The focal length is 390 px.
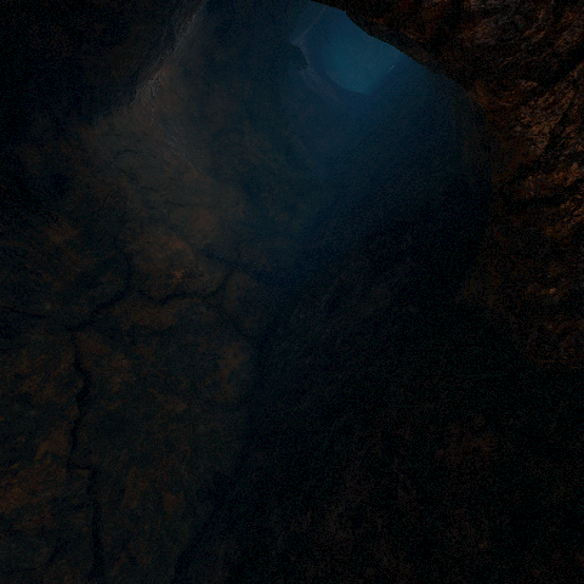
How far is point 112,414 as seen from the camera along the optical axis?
4.97 m

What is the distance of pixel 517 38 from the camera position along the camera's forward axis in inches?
75.2

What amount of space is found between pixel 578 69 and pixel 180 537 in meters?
5.32

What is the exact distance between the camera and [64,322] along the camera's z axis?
17.0 ft

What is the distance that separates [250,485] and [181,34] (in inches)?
267

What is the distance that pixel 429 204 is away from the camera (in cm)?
535

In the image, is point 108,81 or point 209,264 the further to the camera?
point 209,264

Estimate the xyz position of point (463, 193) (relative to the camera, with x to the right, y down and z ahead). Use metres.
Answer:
(2.16, -1.25, 4.78)

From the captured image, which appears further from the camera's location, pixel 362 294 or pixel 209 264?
pixel 209 264

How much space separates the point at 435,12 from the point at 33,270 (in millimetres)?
5546

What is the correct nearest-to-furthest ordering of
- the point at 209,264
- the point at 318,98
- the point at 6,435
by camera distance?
the point at 6,435, the point at 209,264, the point at 318,98

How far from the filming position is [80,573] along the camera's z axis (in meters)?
4.22

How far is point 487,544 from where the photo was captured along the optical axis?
221cm

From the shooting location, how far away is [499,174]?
254cm

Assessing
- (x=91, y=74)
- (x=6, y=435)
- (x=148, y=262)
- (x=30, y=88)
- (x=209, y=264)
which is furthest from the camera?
(x=209, y=264)

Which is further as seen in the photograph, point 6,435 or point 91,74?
point 91,74

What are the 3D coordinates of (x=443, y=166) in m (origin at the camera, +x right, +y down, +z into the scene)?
(2.47, -2.05, 6.12)

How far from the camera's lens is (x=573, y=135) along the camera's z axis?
207cm

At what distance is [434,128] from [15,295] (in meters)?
8.03

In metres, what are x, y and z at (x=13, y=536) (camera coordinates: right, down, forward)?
(-2.84, 2.47, 4.22)

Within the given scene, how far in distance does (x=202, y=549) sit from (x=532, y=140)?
4.65m

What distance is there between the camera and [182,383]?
5840 millimetres

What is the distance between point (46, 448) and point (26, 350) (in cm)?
116
